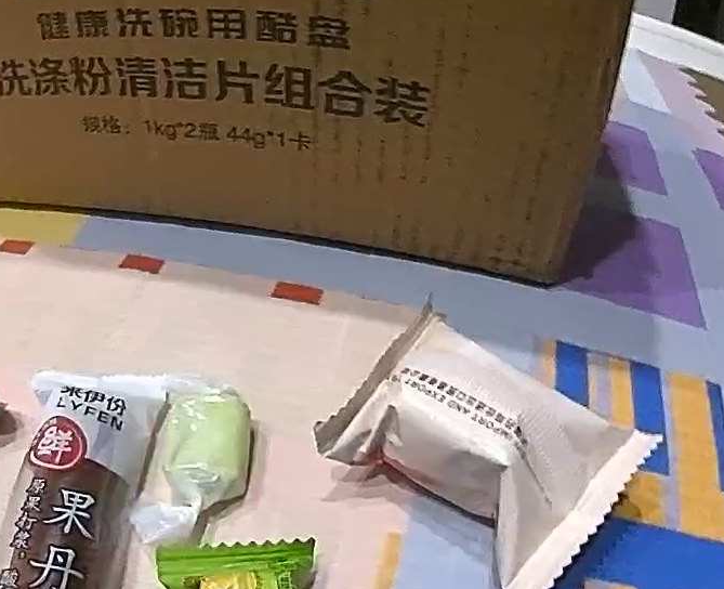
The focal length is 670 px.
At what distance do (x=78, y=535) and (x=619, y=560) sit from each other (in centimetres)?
11.8

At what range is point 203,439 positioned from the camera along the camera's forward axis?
0.141 meters

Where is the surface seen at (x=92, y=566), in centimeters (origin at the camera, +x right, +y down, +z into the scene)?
(-5.2, 5.1, 11.3)

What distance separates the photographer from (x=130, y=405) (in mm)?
147

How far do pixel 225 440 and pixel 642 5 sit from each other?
136.2 centimetres

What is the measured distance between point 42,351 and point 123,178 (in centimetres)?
6.6

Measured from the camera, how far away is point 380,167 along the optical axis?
0.616 ft

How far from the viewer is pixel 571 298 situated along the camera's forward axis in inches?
8.07

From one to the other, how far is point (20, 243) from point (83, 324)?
0.055 metres

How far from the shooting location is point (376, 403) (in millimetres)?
137

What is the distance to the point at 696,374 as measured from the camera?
185 millimetres

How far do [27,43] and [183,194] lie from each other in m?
0.070

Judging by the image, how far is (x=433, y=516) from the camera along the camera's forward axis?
14.1 cm

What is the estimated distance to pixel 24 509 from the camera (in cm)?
11.5

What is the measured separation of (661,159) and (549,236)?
0.481 ft

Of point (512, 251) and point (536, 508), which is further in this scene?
point (512, 251)

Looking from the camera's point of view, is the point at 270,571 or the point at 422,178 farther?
the point at 422,178

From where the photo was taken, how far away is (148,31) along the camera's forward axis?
0.170m

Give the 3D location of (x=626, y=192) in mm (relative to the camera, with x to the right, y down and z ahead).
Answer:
(110, -46, 264)

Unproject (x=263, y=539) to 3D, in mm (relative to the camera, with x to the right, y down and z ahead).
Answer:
(-20, 51, 133)

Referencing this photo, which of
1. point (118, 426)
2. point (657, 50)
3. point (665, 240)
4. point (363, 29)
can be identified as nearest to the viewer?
point (118, 426)

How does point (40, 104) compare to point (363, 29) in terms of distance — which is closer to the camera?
point (363, 29)

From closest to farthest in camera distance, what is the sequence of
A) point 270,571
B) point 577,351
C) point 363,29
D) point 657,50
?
point 270,571 < point 363,29 < point 577,351 < point 657,50
